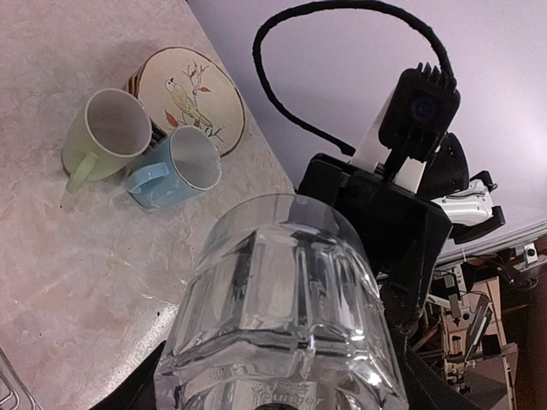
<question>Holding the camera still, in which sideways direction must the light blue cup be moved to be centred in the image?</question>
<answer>right</answer>
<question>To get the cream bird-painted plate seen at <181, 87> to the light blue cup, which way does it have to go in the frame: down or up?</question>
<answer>down</answer>
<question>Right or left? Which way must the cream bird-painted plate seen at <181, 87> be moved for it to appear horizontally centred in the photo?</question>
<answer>right</answer>
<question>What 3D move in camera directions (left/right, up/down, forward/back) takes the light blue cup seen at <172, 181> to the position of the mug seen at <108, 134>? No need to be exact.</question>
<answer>left: 8 cm, up: 6 cm and back: 0 cm</answer>
